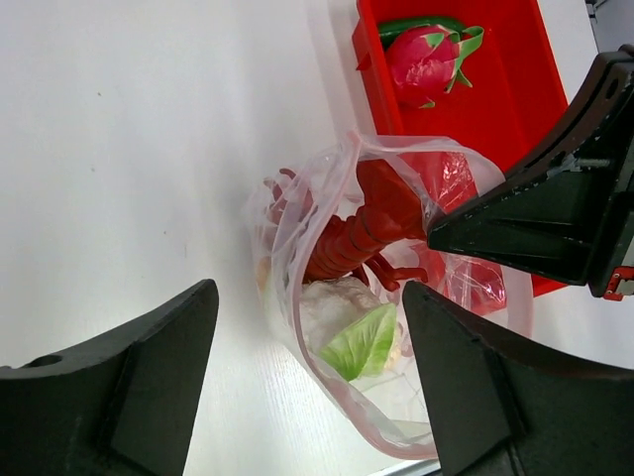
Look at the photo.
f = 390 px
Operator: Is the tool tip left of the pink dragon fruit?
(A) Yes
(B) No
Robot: (A)
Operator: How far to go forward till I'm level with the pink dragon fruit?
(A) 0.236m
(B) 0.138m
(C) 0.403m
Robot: (C)
